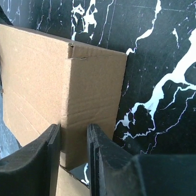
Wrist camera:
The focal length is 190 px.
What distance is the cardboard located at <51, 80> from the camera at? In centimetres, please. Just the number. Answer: 14.3
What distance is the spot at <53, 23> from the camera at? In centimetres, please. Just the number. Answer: 23.0
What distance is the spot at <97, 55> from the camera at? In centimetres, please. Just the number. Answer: 13.0
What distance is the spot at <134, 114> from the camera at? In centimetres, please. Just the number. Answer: 14.9
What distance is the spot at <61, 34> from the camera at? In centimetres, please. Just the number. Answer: 21.8
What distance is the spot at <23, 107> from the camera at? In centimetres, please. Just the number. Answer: 20.8
